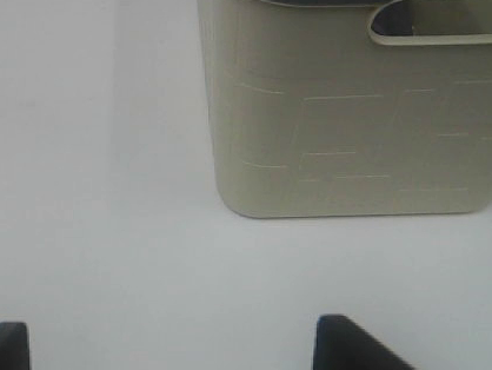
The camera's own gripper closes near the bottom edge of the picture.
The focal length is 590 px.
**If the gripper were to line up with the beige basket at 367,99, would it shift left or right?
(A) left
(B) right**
B

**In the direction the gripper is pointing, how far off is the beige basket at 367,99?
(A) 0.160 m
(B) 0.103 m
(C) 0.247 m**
C

